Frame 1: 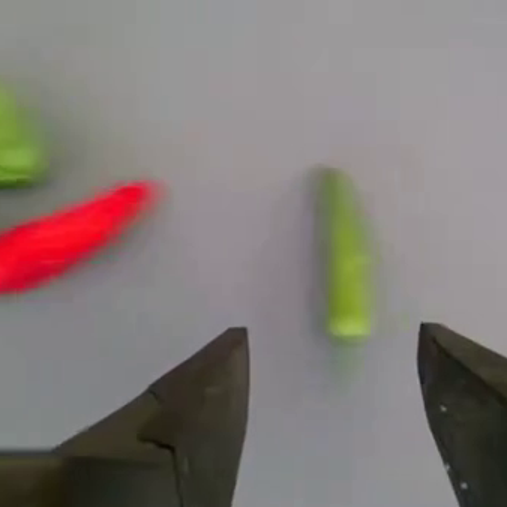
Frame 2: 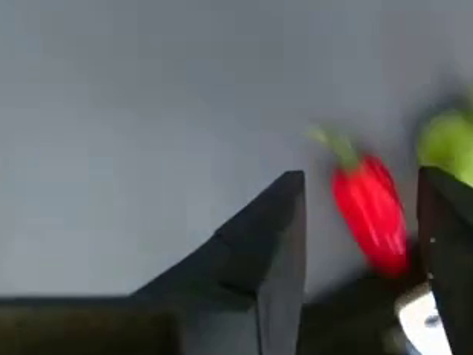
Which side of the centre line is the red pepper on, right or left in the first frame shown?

left

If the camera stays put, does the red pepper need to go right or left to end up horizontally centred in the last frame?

left

